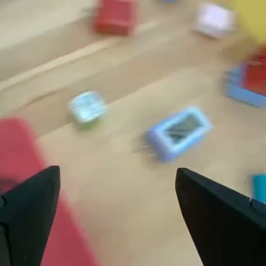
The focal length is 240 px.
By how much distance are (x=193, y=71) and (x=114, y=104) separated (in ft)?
0.446

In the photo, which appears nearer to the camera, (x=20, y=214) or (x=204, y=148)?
(x=20, y=214)

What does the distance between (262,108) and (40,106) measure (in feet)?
1.075

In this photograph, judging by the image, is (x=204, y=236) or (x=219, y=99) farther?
(x=219, y=99)

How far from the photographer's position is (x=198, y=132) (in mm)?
307

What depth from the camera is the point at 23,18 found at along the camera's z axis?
331 mm

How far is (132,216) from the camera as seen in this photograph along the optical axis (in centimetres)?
29.7

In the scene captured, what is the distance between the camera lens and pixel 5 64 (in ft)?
1.004

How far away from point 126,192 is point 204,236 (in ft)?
0.733

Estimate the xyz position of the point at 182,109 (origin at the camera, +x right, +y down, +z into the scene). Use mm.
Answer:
(68, -33, 357)

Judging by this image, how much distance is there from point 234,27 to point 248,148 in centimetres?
20.6

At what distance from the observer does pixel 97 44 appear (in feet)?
1.154

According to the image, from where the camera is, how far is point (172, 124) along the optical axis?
0.990ft

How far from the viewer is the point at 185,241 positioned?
1.008 feet

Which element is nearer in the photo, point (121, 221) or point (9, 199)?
point (9, 199)

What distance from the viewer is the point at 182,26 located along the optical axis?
40.1 cm

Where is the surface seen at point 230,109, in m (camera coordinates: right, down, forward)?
(0.142, -0.034, 0.379)
